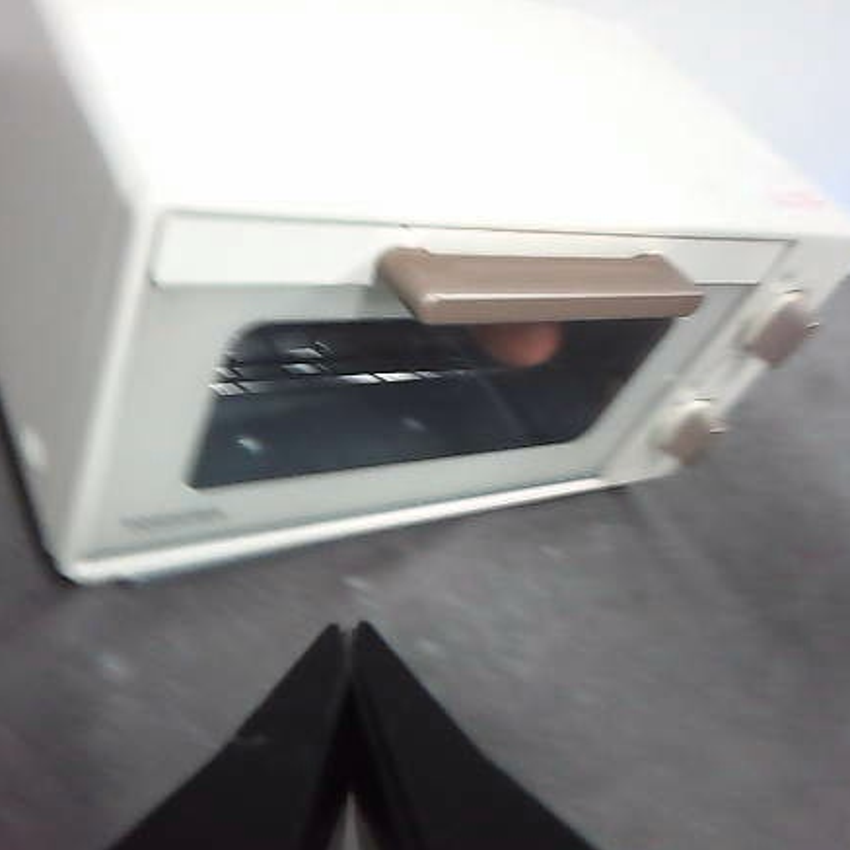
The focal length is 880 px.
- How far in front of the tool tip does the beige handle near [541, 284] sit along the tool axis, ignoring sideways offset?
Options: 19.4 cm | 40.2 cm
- 19.4 cm
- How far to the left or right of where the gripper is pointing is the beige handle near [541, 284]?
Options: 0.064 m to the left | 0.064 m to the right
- 0.064 m to the right
